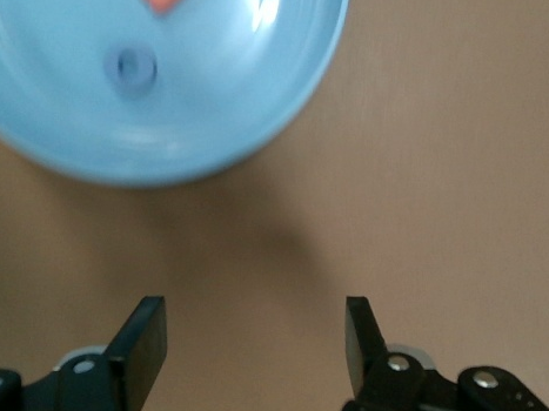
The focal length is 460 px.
- Determine the axial distance between the fingertips and the blue plate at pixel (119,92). In cm, please. Digits only.
= 7.0
- State the lateral offset of the blue plate with respect to the gripper tips. In cm, please. Digits only. Positive means right.
= -7.2
- Per the end effector's camera, does it need to go up or down to point at the blue plate?
= up
